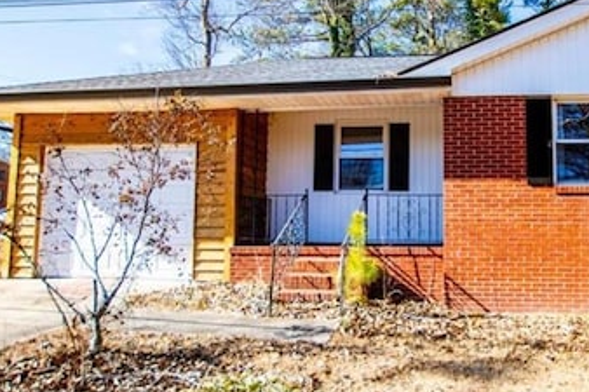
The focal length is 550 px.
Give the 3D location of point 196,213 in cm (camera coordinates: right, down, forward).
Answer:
(-162, 29, 990)

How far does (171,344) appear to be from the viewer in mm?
6017

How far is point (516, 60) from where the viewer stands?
736cm

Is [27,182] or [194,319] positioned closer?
[194,319]

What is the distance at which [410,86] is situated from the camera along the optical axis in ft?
25.4

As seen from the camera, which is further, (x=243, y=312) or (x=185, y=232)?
(x=185, y=232)

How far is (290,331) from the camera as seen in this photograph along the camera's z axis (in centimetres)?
648

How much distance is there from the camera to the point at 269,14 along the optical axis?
69.7 feet

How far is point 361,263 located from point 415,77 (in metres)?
2.79

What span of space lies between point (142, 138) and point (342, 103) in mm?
3839

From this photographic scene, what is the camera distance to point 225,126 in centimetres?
972

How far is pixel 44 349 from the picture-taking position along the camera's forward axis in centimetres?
590

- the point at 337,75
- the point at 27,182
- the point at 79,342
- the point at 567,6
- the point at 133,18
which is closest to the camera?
the point at 79,342

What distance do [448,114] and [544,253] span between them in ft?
7.97

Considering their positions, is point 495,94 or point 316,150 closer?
point 495,94

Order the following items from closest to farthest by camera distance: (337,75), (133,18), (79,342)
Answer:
(79,342) → (337,75) → (133,18)

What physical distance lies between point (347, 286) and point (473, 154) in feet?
8.62

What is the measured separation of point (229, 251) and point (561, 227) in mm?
5302

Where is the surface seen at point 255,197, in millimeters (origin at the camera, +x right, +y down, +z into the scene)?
(-647, 25, 10140)

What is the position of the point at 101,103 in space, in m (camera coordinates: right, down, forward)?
(-3.14, -1.57, 9.90)

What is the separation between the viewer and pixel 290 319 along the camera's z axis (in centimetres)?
714

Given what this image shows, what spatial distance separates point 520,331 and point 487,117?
3066 mm

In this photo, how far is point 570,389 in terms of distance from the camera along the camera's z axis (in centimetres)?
428
